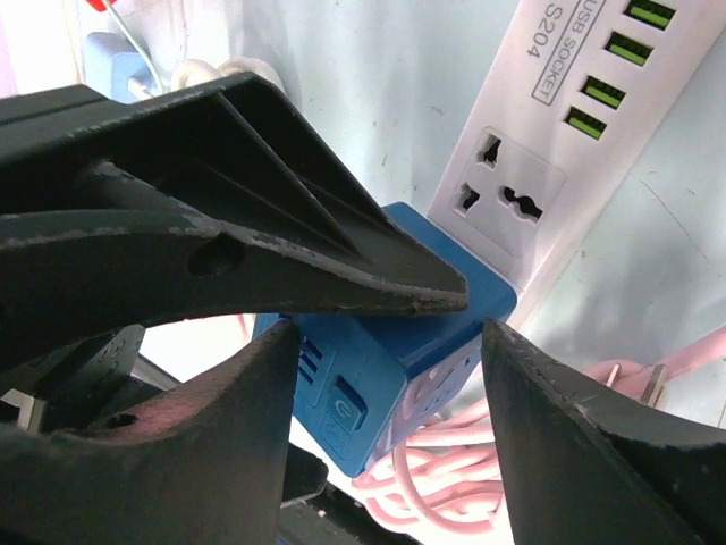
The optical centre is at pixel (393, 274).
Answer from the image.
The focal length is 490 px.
- Measured from the gripper fingertips, where does the blue plastic cube socket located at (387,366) sit? Use millimeters and the camera axes x forward, y left, z up, and give x, y, z.
= (-21, 1, -7)
- Output the position of the white plastic power strip relative to the camera: x, y, z in millimeters, axes x forward, y left, z up.
= (138, -58, 62)
